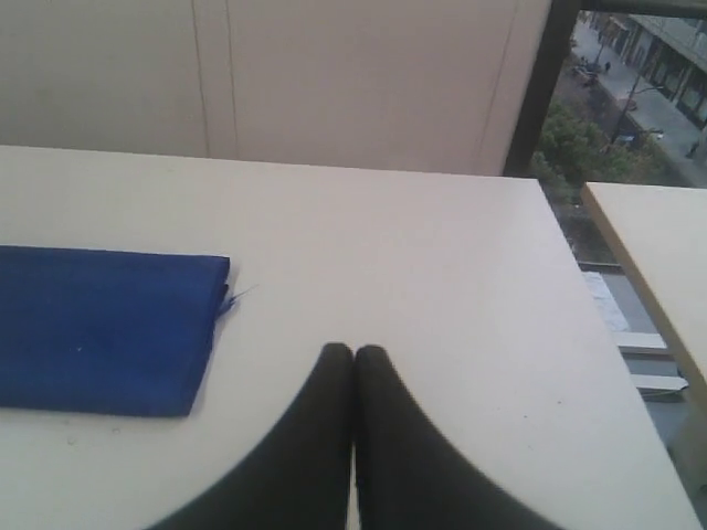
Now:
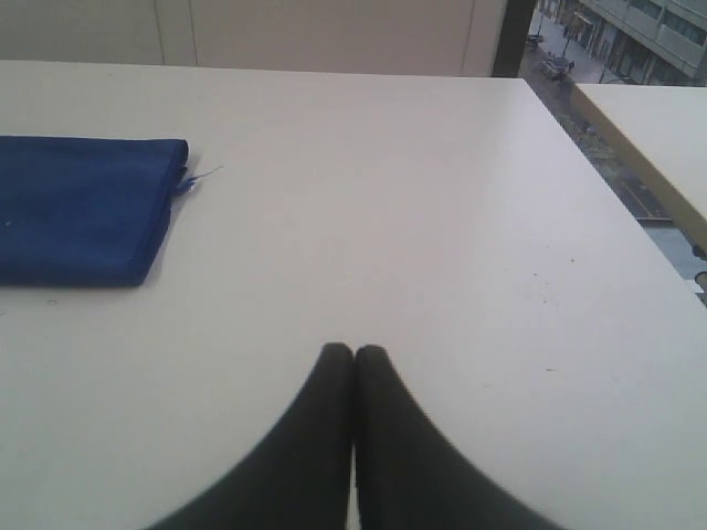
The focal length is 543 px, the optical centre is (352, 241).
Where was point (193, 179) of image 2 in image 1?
[234, 298]
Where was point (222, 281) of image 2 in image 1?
[256, 411]
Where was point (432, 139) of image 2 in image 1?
[445, 252]
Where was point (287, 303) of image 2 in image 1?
hidden
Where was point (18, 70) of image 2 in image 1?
[78, 157]
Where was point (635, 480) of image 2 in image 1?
out of view
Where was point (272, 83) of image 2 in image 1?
[304, 178]
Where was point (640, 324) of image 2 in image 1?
[611, 475]
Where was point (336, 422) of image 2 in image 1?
on the gripper
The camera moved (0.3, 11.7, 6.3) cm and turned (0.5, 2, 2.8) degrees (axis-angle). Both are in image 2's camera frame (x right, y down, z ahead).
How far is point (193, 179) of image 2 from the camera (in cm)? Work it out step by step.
Same point in image 1: (234, 298)
Lens distortion: small
Corrected for the turn = (234, 298) rotated by (-0.5, -2, -2.8) degrees = (217, 309)
Shift in y = 309 − 179 = 130 px
Pixels from centre = 309 − 241 = 68 px
Depth = (focal length × move down − pixels from centre × move ahead) ÷ shift = (543 × 11.7 − 68 × 6.3) ÷ 130 = (6353.1 − 428.4) ÷ 130 = 5924.7 ÷ 130 = 45.6 cm
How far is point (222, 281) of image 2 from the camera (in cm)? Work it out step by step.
Same point in image 1: (256, 411)
Lens distortion: small
Corrected for the turn = (256, 411) rotated by (-0.5, -2, -2.8) degrees = (245, 422)
Shift in y = 422 − 281 = 141 px
Pixels from centre = 422 − 241 = 181 px
Depth = (focal length × move down − pixels from centre × move ahead) ÷ shift = (543 × 11.7 − 181 × 6.3) ÷ 141 = (6353.1 − 1140.3) ÷ 141 = 5212.8 ÷ 141 = 37.0 cm
